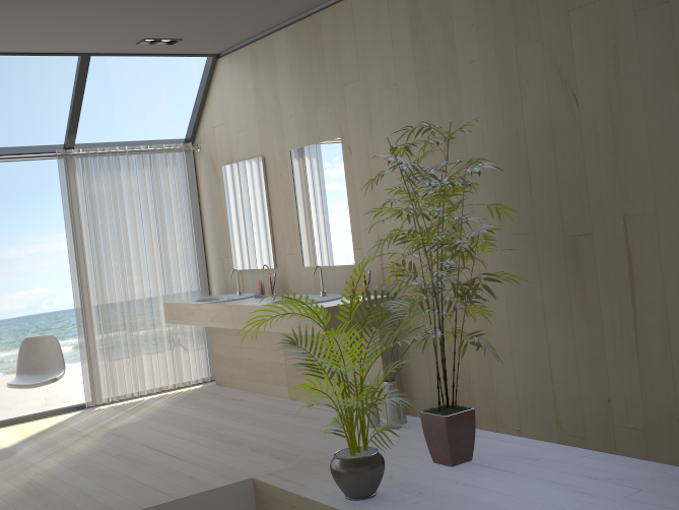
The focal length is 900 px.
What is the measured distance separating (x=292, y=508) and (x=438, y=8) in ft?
9.37

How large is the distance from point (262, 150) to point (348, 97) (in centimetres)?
121

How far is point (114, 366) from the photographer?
7.27 metres

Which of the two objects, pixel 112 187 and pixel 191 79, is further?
pixel 191 79

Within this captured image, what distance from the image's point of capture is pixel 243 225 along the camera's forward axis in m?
7.25

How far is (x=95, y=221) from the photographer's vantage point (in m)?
7.23

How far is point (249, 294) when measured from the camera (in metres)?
7.16

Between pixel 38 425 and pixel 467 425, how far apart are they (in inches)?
146

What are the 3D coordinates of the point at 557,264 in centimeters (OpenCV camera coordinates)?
(111, 5, 464)

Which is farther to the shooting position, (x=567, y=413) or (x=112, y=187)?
(x=112, y=187)

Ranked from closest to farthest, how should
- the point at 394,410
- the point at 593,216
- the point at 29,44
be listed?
the point at 593,216 → the point at 394,410 → the point at 29,44

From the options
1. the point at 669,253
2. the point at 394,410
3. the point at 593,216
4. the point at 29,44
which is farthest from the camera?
the point at 29,44

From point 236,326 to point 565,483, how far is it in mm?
2959

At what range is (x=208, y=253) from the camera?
25.8ft

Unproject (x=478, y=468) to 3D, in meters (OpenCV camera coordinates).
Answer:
(0.68, 1.05, 4.48)

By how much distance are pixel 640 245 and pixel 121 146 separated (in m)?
4.68

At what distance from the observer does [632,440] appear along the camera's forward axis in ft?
14.4

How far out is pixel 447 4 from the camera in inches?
200

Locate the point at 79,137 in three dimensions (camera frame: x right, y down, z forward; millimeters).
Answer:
(-5000, -2256, 17079)

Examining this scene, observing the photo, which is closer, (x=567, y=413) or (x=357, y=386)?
(x=357, y=386)

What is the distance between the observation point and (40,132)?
16.8 metres

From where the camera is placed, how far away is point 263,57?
6747mm

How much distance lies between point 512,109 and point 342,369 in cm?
177
